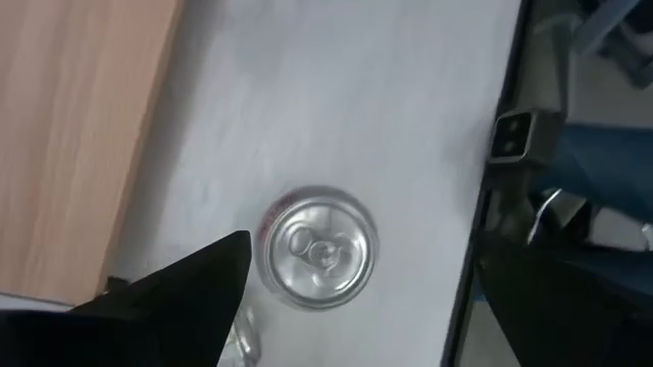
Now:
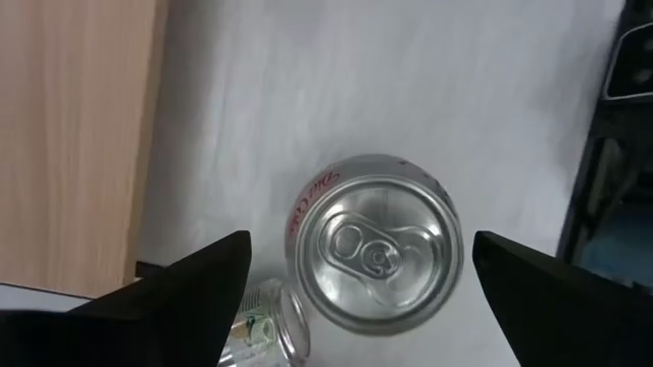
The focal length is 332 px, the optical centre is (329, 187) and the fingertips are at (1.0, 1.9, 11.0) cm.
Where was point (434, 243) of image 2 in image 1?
[358, 246]
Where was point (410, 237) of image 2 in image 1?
[343, 241]
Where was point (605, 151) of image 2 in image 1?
[492, 198]
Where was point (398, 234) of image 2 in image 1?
[335, 239]
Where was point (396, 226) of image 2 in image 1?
[334, 233]
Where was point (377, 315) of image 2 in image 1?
[318, 296]
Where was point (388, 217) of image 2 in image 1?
[330, 226]
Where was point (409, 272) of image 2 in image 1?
[342, 265]
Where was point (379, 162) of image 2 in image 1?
[327, 189]
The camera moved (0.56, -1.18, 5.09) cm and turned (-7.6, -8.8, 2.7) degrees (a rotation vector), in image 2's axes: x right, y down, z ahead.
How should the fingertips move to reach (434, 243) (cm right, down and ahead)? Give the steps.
Match in image 1: (358, 246)
Lens distortion: small
Corrected for the turn = (358, 246) rotated by (7.6, 8.8, -2.7) degrees = (412, 200)
Disparity in y = 200 − 243 = -43 px
Pixels from centre = 200 − 187 = 13 px
Depth = (focal length × move down − pixels from centre × move ahead) / disparity = (332 × (-1.18) − 13 × 5.09) / (-43) = (-391.76 − 66.17) / (-43) = -457.93 / (-43) = 10.6 cm
Right of the camera = (x − centre x) × depth / focal length = (434 − 329) × 10.6 / 332 = 3.4 cm
Down from the camera = (y − centre y) × depth / focal length = (243 − 187) × 10.6 / 332 = 1.8 cm
Offset = (right, down, depth) − fingertips = (3.4, 1.8, 10.6) − (1.0, 1.9, 11.0) = (2.4, -0.1, -0.4) cm
If I closed now, would that point be between the fingertips? maybe
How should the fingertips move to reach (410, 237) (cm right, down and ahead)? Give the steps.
Match in image 1: (343, 241)
Lens distortion: small
Corrected for the turn = (343, 241) rotated by (7.6, 8.8, -2.7) degrees = (396, 195)
Disparity in y = 195 − 237 = -42 px
Pixels from centre = 195 − 187 = 8 px
Depth = (focal length × move down − pixels from centre × move ahead) / disparity = (332 × (-1.18) − 8 × 5.09) / (-42) = (-391.76 − 40.72) / (-42) = -432.48 / (-42) = 10.3 cm
Right of the camera = (x − centre x) × depth / focal length = (410 − 329) × 10.3 / 332 = 2.5 cm
Down from the camera = (y − centre y) × depth / focal length = (237 − 187) × 10.3 / 332 = 1.6 cm
Offset = (right, down, depth) − fingertips = (2.5, 1.6, 10.3) − (1.0, 1.9, 11.0) = (1.5, -0.3, -0.7) cm
If I closed now, would that point be between the fingertips? yes
